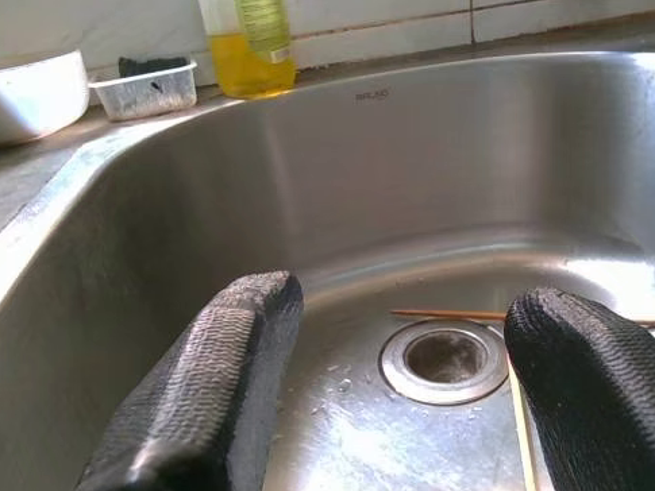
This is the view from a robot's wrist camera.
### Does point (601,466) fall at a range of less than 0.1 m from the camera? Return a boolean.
True

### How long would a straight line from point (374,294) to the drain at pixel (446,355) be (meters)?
My estimate is 0.099 m.

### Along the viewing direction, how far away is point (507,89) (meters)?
It's about 0.472 m away.

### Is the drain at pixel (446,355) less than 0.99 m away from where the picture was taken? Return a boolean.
True

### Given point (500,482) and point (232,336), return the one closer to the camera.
That would be point (232,336).

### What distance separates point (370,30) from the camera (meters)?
It's 0.507 m away.

